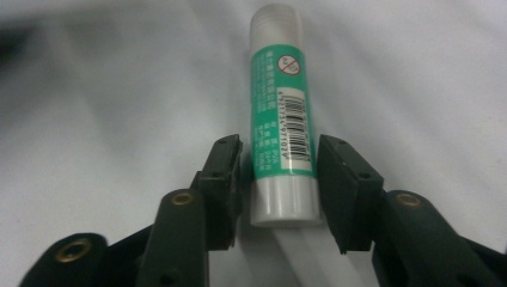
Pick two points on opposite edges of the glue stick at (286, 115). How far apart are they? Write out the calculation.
Physical size ~ 1.9 cm
Edges: (252, 115), (309, 115)
Size in the image = 309 - 252 = 57 px
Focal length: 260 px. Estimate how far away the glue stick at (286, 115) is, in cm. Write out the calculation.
Depth = focal length * physical size / size in the image = 260 * 1.9 / 57 = 8.7 cm
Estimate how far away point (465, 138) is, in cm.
12.1
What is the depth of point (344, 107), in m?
0.127
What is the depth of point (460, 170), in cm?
11.4
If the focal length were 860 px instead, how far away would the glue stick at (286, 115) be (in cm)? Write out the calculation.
Depth = focal length * physical size / size in the image = 860 * 1.9 / 57 = 28.7 cm
